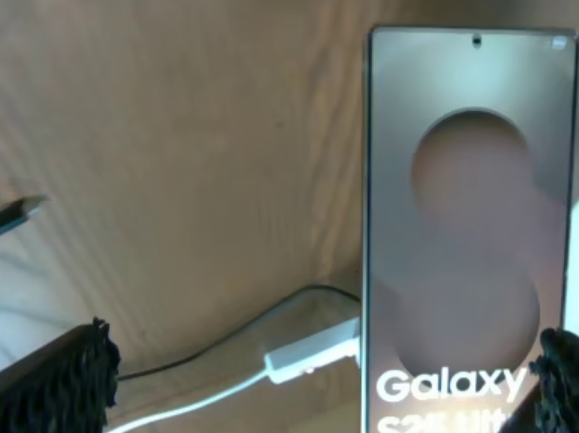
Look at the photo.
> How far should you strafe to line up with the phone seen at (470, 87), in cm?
Maybe 4.5 centimetres to the right.
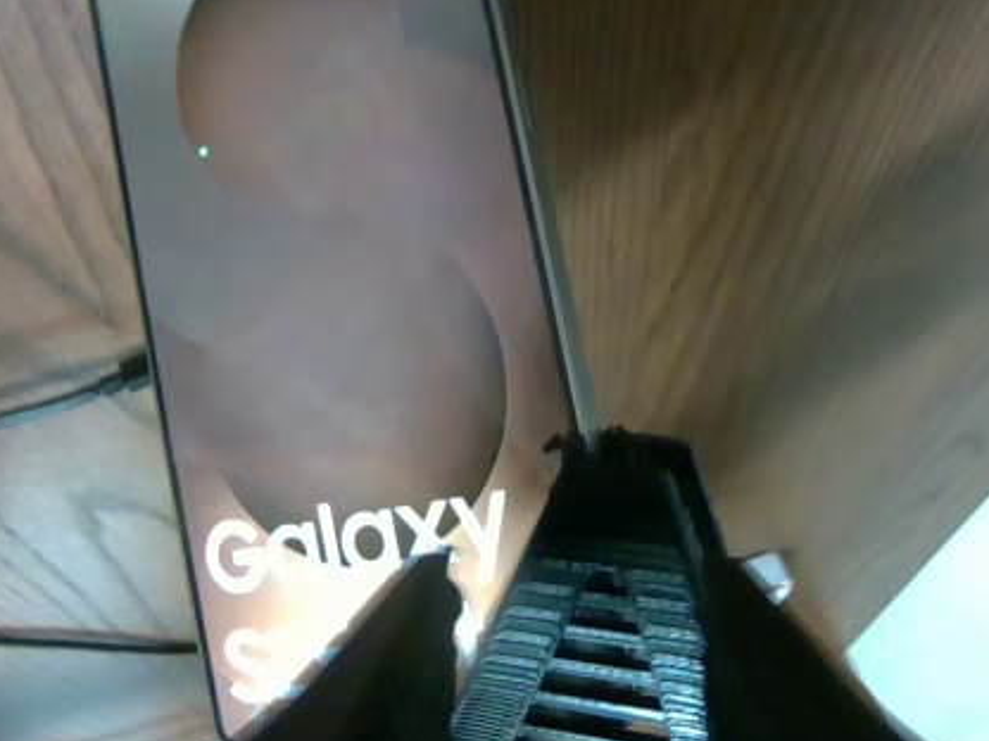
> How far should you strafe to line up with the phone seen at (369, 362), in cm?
Maybe 3.7 centimetres to the left.
